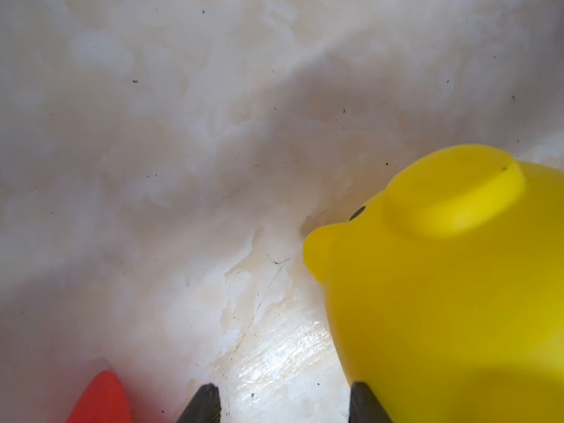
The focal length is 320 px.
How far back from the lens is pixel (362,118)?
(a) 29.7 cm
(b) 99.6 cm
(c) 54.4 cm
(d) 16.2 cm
(d)
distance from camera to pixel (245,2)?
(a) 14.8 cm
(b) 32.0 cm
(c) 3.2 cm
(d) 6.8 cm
(a)
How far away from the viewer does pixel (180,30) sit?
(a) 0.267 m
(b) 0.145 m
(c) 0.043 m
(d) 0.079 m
(b)
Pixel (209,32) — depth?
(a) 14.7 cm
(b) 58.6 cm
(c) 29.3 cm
(a)
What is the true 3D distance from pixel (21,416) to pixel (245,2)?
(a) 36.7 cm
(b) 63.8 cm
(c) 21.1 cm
(c)
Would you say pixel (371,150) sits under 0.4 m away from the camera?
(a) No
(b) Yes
(b)
